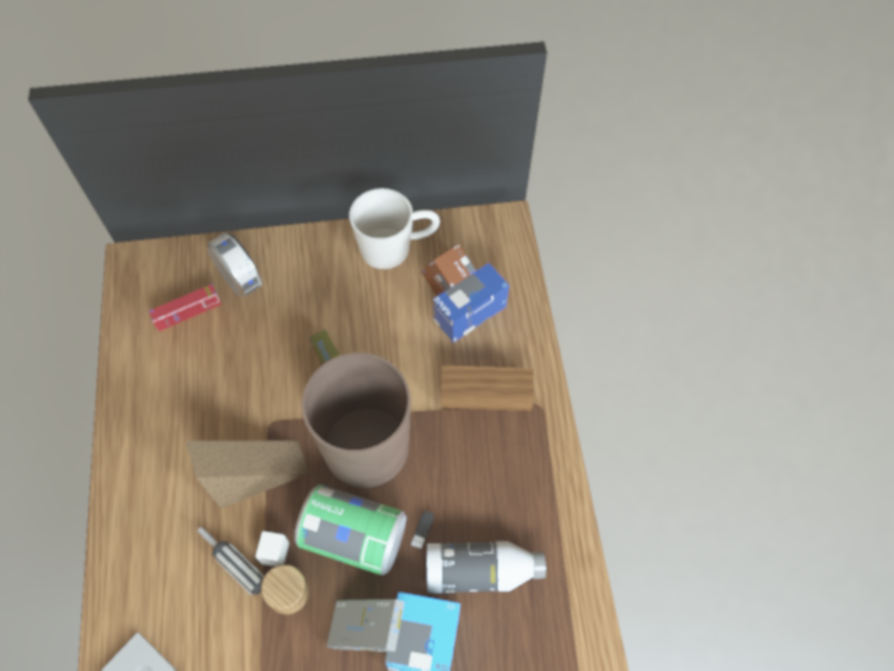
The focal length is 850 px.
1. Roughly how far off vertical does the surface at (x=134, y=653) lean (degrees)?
90 deg.
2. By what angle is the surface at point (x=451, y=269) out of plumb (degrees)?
65 deg.
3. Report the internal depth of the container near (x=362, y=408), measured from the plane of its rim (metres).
0.140 m.
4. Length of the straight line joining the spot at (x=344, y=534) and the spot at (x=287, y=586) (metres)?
0.088 m.
